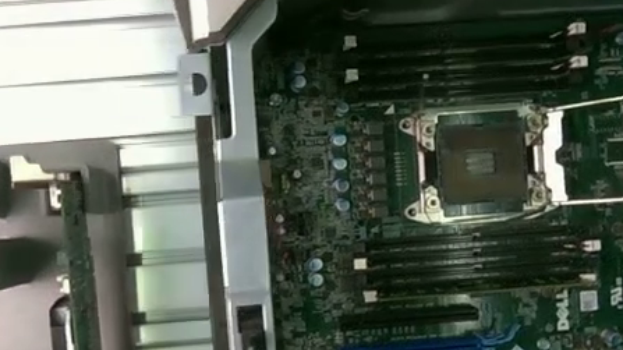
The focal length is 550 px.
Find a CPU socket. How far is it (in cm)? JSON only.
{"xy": [474, 151], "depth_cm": 35.3}
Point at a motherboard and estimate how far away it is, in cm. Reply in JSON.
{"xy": [481, 214], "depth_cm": 35.5}
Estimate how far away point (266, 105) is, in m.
0.352
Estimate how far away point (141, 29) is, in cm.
36.6
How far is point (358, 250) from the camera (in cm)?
35.1
